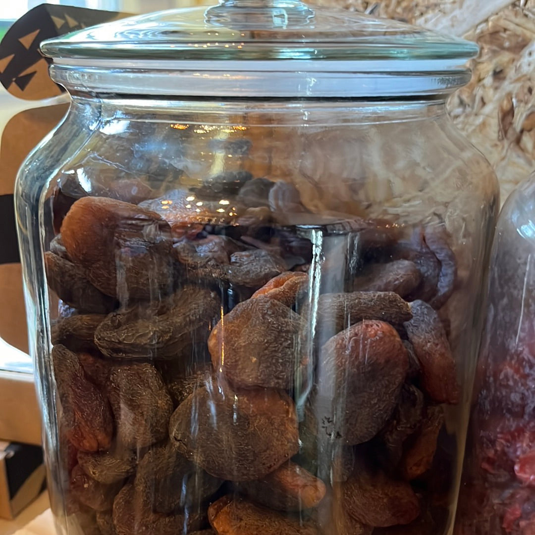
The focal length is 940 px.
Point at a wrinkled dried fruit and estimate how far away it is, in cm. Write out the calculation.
Pixel: (236, 430)
Opposite edges: (169, 427), (297, 436)
Size in the image = sqrt((297 - 169)^2 + (436 - 427)^2) = 128 px
True size ≈ 3.8 cm
Distance from the camera = focal length * true size / size in the image = 940 * 3.8 / 128 = 27.9 cm
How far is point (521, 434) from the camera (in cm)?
29.6
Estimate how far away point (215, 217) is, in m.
0.288
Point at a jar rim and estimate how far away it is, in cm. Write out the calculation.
Pixel: (263, 54)
Opposite edges: (41, 48), (475, 54)
Size in the image = sqrt((475 - 41)^2 + (54 - 48)^2) = 434 px
True size ≈ 13.4 cm
Distance from the camera = focal length * true size / size in the image = 940 * 13.4 / 434 = 29.0 cm
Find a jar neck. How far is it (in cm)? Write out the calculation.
Pixel: (265, 109)
Opposite edges: (72, 96), (444, 112)
Size in the image = sqrt((444 - 72)^2 + (112 - 96)^2) = 372 px
True size ≈ 12.2 cm
Distance from the camera = focal length * true size / size in the image = 940 * 12.2 / 372 = 30.8 cm
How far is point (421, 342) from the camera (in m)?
0.287
